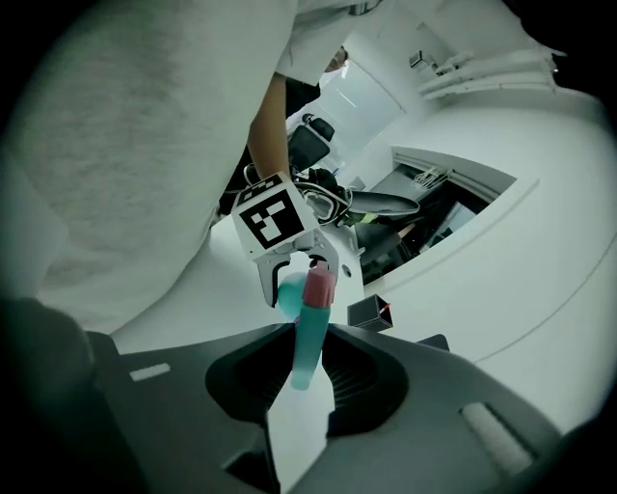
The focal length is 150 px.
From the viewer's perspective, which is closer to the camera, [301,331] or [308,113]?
[301,331]

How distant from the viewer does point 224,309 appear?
0.239 meters

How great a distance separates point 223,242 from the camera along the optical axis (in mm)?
313

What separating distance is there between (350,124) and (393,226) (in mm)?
2088

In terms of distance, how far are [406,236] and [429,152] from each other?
0.879 m

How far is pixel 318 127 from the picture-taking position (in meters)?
1.417

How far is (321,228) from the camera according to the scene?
2.253 ft

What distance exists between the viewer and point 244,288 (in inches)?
11.39

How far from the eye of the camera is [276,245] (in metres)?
0.164

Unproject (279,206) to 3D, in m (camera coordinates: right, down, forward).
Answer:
(-0.030, -0.040, 0.139)

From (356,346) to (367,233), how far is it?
855 millimetres

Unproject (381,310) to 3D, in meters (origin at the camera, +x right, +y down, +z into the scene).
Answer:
(0.234, 0.204, 0.424)

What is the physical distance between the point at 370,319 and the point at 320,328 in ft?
1.182

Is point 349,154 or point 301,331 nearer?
point 301,331

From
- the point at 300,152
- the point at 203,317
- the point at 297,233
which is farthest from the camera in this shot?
the point at 300,152

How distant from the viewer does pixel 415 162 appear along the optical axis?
4.461ft

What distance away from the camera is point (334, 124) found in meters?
1.823
